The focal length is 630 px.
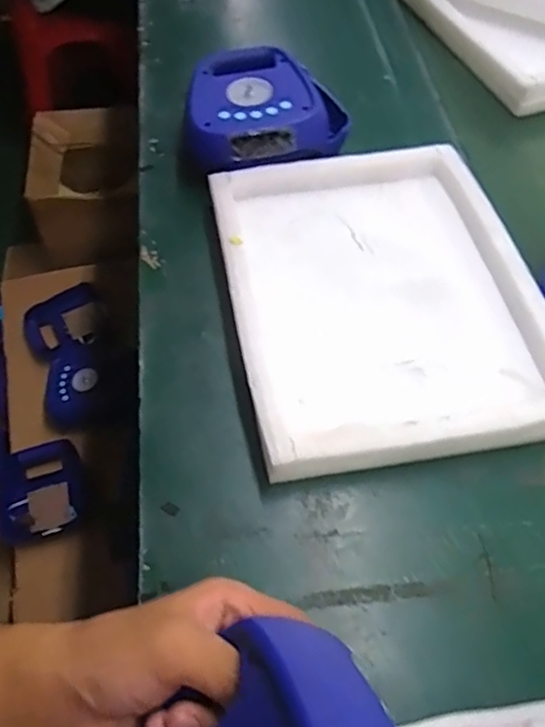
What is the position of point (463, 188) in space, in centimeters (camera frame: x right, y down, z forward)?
(20.5, -19.0, 69.0)

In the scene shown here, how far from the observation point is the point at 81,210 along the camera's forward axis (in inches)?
54.92

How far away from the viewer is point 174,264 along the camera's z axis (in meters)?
0.676

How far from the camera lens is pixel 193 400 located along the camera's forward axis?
59.7 centimetres

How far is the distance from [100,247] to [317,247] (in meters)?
0.923

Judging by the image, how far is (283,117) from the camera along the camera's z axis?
2.306 ft

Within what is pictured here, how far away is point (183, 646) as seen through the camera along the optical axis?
0.969 feet

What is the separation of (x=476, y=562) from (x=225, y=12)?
87.4 centimetres

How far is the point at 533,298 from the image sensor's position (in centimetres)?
61.0

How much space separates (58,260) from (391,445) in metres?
1.154

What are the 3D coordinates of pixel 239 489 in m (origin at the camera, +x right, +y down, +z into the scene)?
(-0.029, 0.108, 0.547)

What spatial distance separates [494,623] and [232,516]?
0.215 meters

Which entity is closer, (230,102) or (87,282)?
(230,102)

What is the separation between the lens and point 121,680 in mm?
301

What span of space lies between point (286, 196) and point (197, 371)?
0.762ft

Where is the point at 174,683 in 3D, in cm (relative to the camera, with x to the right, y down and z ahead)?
(-4.6, 14.7, 29.7)

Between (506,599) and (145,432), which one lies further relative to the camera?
(145,432)

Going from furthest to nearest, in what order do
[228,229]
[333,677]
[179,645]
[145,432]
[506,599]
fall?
[228,229] → [145,432] → [506,599] → [179,645] → [333,677]

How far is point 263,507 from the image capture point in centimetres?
54.0

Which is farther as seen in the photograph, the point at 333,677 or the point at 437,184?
the point at 437,184

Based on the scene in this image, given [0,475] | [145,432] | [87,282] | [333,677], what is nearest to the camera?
[333,677]

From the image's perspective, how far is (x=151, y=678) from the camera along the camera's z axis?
29.7cm

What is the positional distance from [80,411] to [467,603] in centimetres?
90.7
